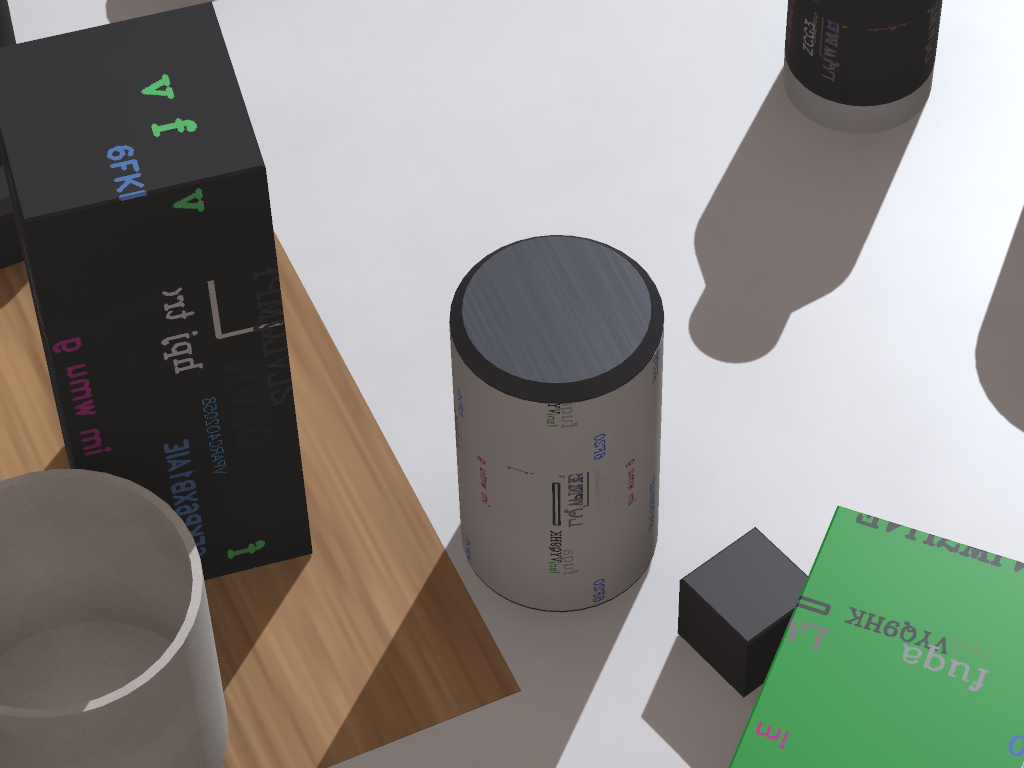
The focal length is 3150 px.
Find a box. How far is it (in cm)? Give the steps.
Pixel: (158, 275)
Edge pixels: (39, 327), (278, 275)
Span in pixels = sqrt((278 - 39)**2 + (327 - 275)**2) = 245 px
True span ~ 7.2 cm
Depth = focal length * true span / span in pixels = 3150 * 7.2 / 245 = 92.6 cm
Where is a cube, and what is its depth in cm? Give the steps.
Pixel: (740, 608)
Edge pixels: (699, 654), (790, 560)
Span in pixels = sqrt((790 - 699)**2 + (654 - 560)**2) = 131 px
True span ~ 4.4 cm
Depth = focal length * true span / span in pixels = 3150 * 4.4 / 131 = 105.8 cm
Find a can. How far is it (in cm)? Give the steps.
Pixel: (558, 420)
Edge pixels: (455, 423), (660, 423)
Span in pixels = 660 - 455 = 205 px
True span ~ 6.4 cm
Depth = focal length * true span / span in pixels = 3150 * 6.4 / 205 = 98.3 cm
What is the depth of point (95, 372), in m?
0.954
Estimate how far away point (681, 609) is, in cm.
102.4
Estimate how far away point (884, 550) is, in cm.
95.0
